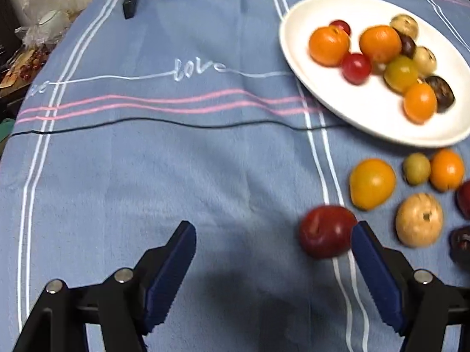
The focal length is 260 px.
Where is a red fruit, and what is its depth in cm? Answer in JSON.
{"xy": [325, 227], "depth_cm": 16.4}
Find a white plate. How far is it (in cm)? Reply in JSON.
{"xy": [370, 105], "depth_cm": 25.0}
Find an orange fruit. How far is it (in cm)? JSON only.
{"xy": [327, 44], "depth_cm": 24.6}
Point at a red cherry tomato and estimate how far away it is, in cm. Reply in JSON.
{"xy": [356, 65], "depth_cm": 24.4}
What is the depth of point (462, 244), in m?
0.17
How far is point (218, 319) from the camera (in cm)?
15.8
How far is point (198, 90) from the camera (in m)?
0.25
